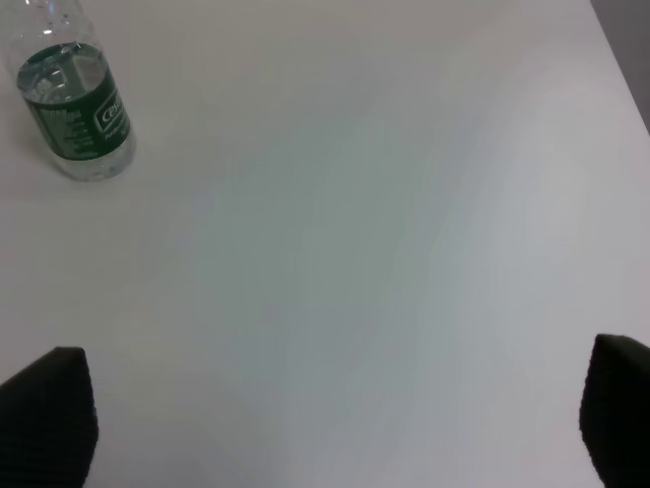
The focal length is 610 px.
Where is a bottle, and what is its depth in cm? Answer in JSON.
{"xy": [51, 50], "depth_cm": 36.9}
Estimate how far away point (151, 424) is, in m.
0.340
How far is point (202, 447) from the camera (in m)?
0.333
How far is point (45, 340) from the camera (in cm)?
37.0
